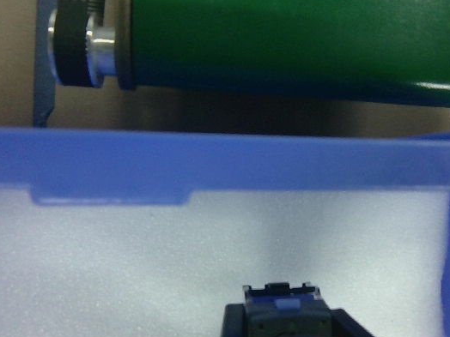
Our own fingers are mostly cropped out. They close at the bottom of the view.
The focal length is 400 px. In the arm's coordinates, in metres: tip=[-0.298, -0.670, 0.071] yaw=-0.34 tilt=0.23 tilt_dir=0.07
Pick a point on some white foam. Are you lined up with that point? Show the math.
White foam: at (94, 291)
Going straight down, the gripper lands at: (287, 328)
Error right in the image ≈ -0.085 m
Error up in the image ≈ 0.006 m
Image right, in the arm's axes = (cos(yaw), sin(yaw)) = (cos(-0.34), sin(-0.34)) = (0.943, -0.333)
Image up, in the arm's axes = (-sin(yaw), cos(yaw)) = (0.333, 0.943)
Move = error right × image right + error up × image up = -0.085 × (0.943, -0.333) + 0.006 × (0.333, 0.943) = (-0.078, 0.034) m
Goal = tip + move = (-0.298, -0.670) + (-0.078, 0.034) = (-0.376, -0.636) m
Distance to move = √((-0.078)² + 0.034²) = 0.085 m
Lined up (within 0.02 m)? 0.085 ≥ 0.02, so no
